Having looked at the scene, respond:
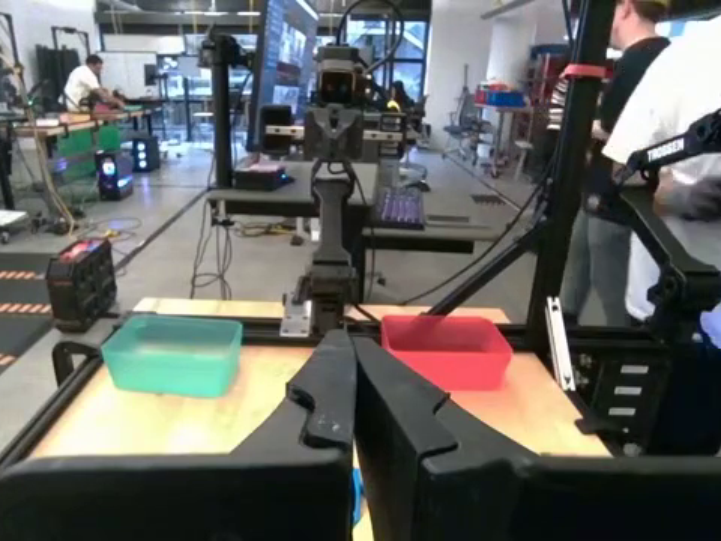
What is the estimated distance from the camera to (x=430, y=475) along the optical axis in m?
0.064

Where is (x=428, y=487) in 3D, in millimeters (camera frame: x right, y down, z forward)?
(9, 29, 66)

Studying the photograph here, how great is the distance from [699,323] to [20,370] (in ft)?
8.589

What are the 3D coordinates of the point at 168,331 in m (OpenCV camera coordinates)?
(-0.323, 0.102, 0.790)

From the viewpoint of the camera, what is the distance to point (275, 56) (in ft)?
4.146

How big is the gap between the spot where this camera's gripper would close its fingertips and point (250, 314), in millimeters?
870

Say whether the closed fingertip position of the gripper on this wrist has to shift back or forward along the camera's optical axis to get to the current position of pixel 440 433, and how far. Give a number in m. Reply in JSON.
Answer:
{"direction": "back", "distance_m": 0.045}

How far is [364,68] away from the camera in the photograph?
62.0 centimetres

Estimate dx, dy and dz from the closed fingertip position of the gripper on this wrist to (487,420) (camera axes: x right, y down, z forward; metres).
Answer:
(0.175, 0.188, 0.581)

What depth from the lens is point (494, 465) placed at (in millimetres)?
51

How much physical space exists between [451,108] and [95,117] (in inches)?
139.40

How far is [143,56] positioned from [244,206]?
178.94 inches

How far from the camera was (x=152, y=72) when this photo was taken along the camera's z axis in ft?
15.996

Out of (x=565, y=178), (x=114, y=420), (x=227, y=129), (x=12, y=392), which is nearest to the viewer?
(x=114, y=420)

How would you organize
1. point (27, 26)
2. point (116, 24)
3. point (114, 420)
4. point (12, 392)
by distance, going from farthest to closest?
1. point (116, 24)
2. point (27, 26)
3. point (12, 392)
4. point (114, 420)

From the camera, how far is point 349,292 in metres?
0.830

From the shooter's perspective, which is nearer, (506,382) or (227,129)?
(506,382)

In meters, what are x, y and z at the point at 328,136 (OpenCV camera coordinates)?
(-0.039, -0.155, 0.562)

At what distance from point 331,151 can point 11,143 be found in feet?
14.700

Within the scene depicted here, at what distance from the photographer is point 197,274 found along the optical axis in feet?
11.032

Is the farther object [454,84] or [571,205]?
[454,84]

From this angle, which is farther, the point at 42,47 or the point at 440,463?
the point at 42,47

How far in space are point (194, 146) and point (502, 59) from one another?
3.525 m

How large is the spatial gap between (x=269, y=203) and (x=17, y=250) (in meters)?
3.385

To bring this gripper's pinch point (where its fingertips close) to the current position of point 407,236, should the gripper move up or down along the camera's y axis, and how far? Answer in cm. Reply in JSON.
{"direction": "up", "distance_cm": 11.1}

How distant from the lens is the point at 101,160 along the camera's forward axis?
4746 millimetres

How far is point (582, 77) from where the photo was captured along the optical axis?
70.4cm
